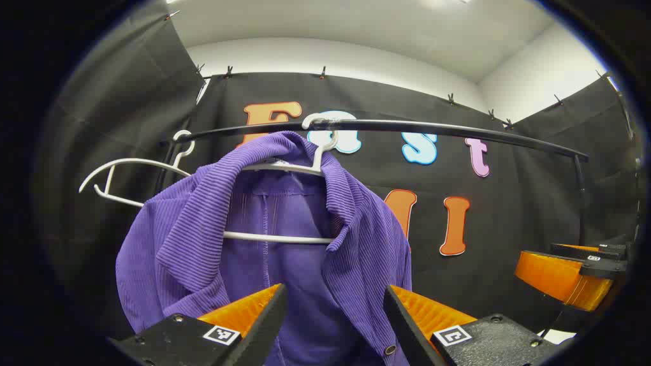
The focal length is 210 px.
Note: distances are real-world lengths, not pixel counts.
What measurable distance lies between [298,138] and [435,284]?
2.776ft

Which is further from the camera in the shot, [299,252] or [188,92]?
[188,92]

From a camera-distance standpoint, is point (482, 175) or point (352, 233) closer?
point (352, 233)

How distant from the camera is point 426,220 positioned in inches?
29.56

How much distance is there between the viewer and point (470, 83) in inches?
66.57

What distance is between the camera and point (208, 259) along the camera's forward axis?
0.451 ft

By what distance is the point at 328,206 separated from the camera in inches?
8.40

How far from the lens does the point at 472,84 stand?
66.56 inches

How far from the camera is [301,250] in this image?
0.234 meters

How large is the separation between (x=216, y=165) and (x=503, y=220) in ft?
3.782

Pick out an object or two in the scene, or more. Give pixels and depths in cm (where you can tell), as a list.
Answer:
- white hanger (279, 166)
- purple shirt (264, 239): 21.6 cm

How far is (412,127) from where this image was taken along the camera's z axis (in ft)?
0.793

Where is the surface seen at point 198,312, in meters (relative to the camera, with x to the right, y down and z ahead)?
(-0.107, 0.117, 0.110)

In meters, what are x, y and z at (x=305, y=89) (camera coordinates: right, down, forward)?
(-0.108, -0.529, 0.920)

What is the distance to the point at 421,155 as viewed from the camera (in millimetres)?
833

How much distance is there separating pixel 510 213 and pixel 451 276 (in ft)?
1.671

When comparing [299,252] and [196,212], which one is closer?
[196,212]

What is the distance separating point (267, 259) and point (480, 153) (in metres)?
1.092
